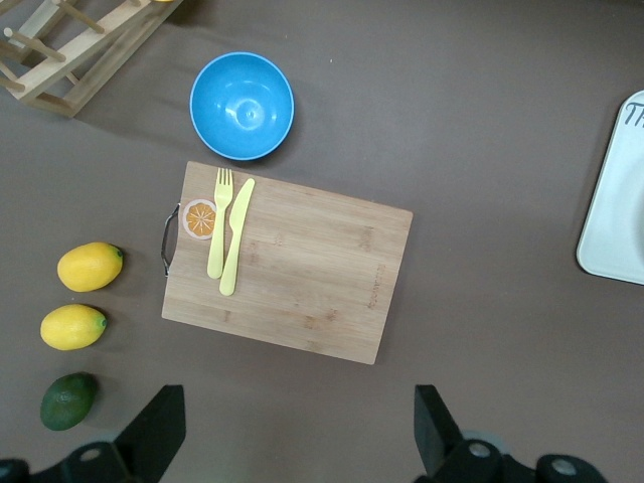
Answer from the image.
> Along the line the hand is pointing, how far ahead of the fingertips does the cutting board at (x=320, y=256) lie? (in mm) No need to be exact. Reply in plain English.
The cutting board at (x=320, y=256): 402 millimeters.
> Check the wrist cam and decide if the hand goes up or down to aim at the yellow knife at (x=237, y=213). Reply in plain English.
Needs to go up.
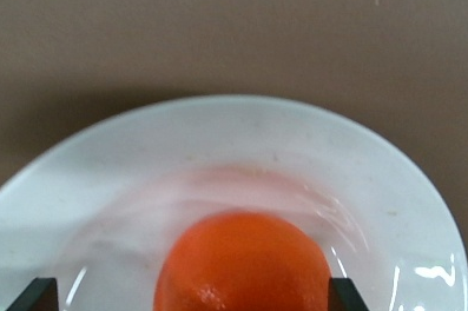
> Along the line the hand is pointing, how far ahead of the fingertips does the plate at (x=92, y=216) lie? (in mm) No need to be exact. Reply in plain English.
The plate at (x=92, y=216): 21 millimeters.
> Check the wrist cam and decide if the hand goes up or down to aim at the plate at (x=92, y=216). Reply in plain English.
Needs to go up.
